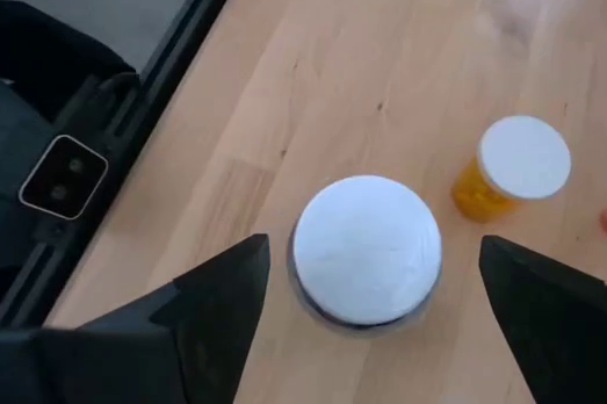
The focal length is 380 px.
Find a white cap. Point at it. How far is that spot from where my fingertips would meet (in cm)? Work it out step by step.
Where the fingertips would meet: at (379, 259), depth ≈ 10.9 cm
White cap: at (522, 149), depth ≈ 18.5 cm
Ahead = object depth - fingertip depth = 18.5 - 10.9 = 7.6 cm
Right of the fingertips ≈ 7.8 cm
Down from the fingertips ≈ -4.1 cm
Straight-line distance = sqrt(ahead^2 + right^2 + down^2) = sqrt(7.6^2 + 7.8^2 + (-4.1)^2) = 11.6 cm
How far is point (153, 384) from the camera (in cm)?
5.1
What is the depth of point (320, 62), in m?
0.277
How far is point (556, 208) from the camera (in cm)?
24.4
